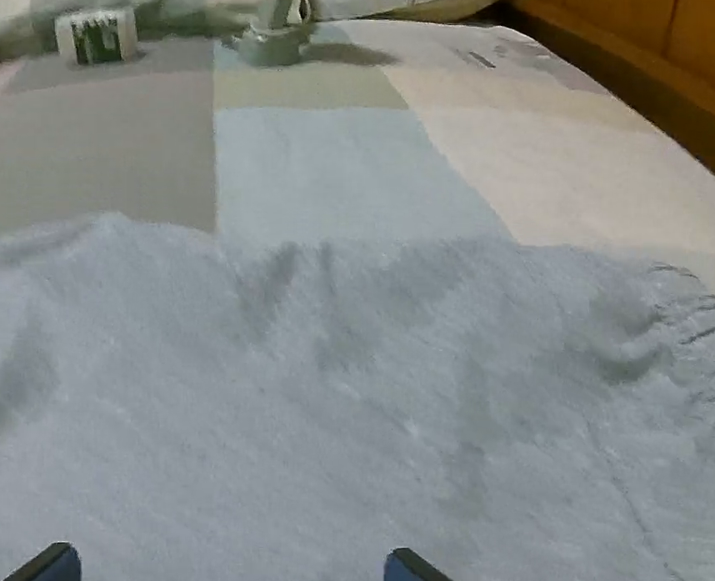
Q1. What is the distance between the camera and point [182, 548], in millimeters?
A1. 175 mm.

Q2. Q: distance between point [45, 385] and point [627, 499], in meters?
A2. It's about 0.23 m.

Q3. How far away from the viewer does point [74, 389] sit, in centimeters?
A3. It's roughly 23 cm from the lens.

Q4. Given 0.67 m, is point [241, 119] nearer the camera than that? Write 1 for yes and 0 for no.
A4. 1

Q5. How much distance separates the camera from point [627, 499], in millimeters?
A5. 194 mm or so.

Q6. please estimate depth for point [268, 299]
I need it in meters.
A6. Maybe 0.26 m.

